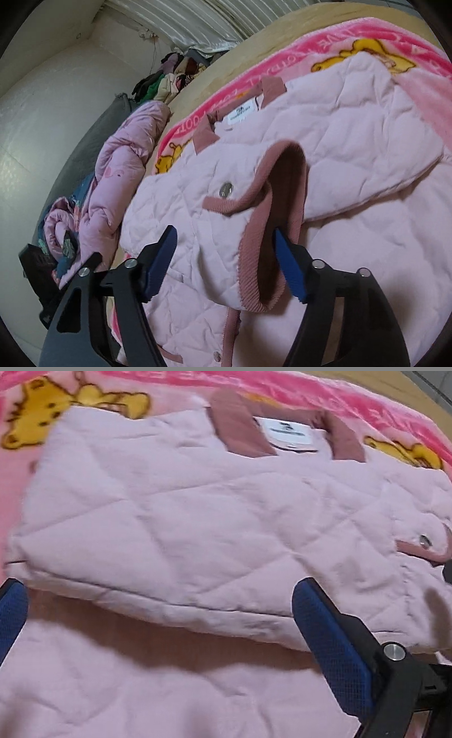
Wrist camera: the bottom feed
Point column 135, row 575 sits 172 millimetres from the camera.
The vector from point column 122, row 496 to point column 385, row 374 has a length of 1117 millimetres.
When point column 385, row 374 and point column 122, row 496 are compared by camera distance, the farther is point column 385, row 374.
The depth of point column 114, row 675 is 190 millimetres.
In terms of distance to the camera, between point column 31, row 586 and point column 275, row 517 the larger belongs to point column 275, row 517.
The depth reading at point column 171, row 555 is 182 millimetres.
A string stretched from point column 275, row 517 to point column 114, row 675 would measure 146 millimetres.
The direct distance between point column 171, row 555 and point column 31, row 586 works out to 87 millimetres.
